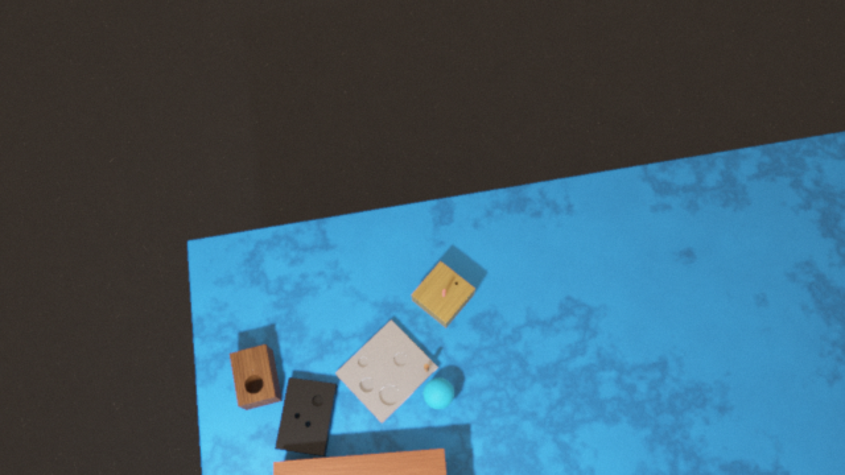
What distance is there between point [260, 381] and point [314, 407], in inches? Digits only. 3.2
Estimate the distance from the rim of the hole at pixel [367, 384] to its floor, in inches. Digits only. 0.3
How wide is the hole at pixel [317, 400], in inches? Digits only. 0.6
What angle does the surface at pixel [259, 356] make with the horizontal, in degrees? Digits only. 1
